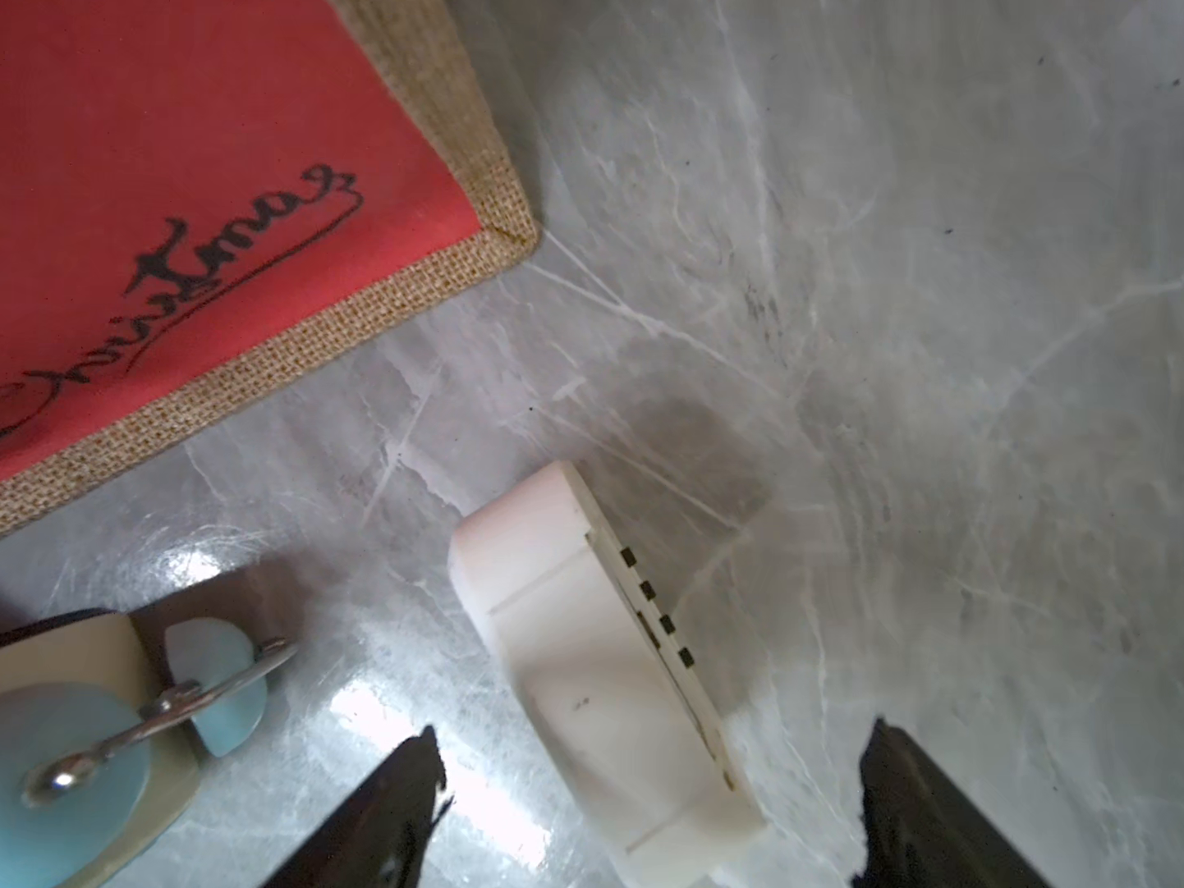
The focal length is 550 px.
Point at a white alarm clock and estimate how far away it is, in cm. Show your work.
Location: (595, 678)
Opposite edges: (500, 498), (716, 871)
Span in the image = √((716 − 500)² + (871 − 498)²) = 431 px
True span ≈ 8.5 cm
Depth = focal length × true span ÷ span in the image = 550 × 8.5 ÷ 431 = 10.8 cm
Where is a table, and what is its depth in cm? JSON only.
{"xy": [1047, 390], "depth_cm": 17.0}
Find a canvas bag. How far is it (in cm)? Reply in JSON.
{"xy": [153, 176], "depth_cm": 9.0}
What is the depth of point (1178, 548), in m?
0.171
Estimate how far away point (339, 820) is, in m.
0.074
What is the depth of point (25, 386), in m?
0.124
